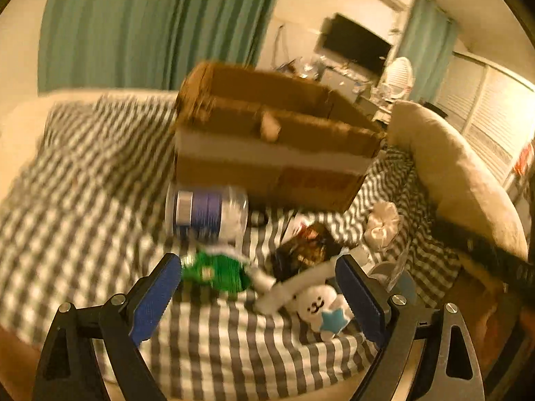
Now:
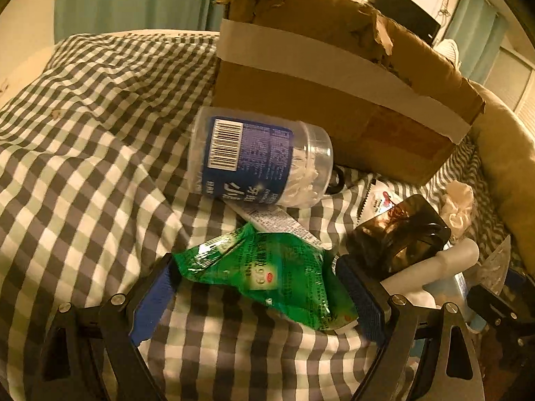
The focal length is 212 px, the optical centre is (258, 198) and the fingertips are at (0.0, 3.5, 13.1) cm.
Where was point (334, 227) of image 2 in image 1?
[260, 249]
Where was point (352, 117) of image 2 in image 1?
[265, 176]
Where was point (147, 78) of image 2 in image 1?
[128, 150]
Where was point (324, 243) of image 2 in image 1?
[251, 260]
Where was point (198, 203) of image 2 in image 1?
[172, 241]
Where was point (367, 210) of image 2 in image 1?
[287, 236]
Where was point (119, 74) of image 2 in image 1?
[108, 148]
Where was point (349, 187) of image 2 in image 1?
[272, 222]
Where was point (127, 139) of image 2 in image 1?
[123, 201]
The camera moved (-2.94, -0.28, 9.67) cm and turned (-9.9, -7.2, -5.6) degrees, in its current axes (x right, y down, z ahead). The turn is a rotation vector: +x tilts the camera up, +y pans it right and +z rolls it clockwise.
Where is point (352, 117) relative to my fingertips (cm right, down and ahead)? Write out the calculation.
Match in image 1: (265, 176)
Lens distortion: too large to triangulate
Depth ≈ 14.5 cm
Right of the camera ≈ 7.3 cm
Down from the camera ≈ -6.3 cm
Offset = (right, down, depth) - fingertips = (7.3, -6.3, 14.5) - (0.0, 3.5, 13.1) = (7.3, -9.8, 1.4) cm
If I closed now, would that point be between the fingertips? no
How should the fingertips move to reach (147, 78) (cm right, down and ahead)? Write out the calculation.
Match in image 1: (128, 150)
Lens distortion: too large to triangulate
Depth ≈ 22.7 cm
Right of the camera ≈ -15.1 cm
Down from the camera ≈ -16.3 cm
Offset = (right, down, depth) - fingertips = (-15.1, -16.3, 22.7) - (0.0, 3.5, 13.1) = (-15.1, -19.8, 9.6) cm
If I closed now, would that point be between the fingertips? no
